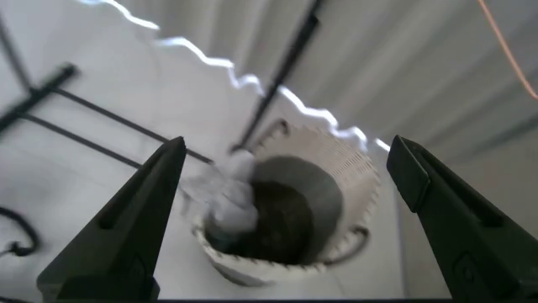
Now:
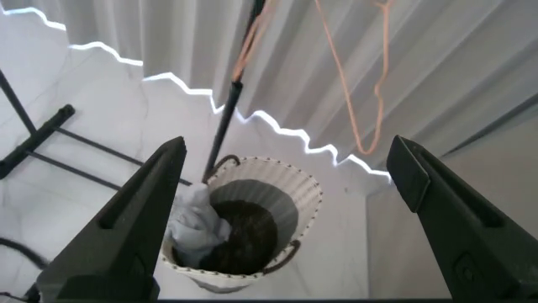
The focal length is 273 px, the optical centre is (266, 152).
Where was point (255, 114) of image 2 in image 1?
[278, 90]
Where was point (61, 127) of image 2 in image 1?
[60, 88]
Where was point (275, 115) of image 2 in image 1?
[299, 94]
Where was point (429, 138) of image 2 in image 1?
[471, 124]
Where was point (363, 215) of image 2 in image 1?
[391, 205]
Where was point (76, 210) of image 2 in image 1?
[78, 185]
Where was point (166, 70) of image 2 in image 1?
[180, 34]
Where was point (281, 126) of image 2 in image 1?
[306, 106]
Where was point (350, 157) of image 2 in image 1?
[377, 142]
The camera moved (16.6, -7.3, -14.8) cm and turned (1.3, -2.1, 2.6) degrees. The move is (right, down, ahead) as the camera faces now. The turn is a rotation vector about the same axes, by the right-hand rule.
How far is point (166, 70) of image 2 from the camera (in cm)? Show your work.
Match in image 1: (180, 34)
Lens distortion: small
With the camera's turn undone = (180, 34) rotated by (-1.3, 2.1, -2.6) degrees = (187, 46)
Parallax in y = 46 - 70 = -24 px
Pixels from centre = 46 - 152 = -106 px
Depth = (focal length * move down - pixels from centre * move ahead) / parallax = (273 * (-7.3) - (-106) * (-14.8)) / (-24) = (-1992.9 - 1568.8) / (-24) = -3561.7 / (-24) = 148.4 cm
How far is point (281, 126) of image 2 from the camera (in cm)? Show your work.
Match in image 1: (306, 106)
Lens distortion: small
With the camera's turn undone = (306, 106) rotated by (-1.3, 2.1, -2.6) degrees = (314, 110)
Parallax in x = 314 - 281 = 33 px
Pixels from centre = 314 - 266 = 48 px
Depth = (focal length * move right - pixels from centre * move ahead) / parallax = (273 * 16.6 - 48 * (-14.8)) / 33 = (4531.8 - (-710.4)) / 33 = 5242.2 / 33 = 158.9 cm
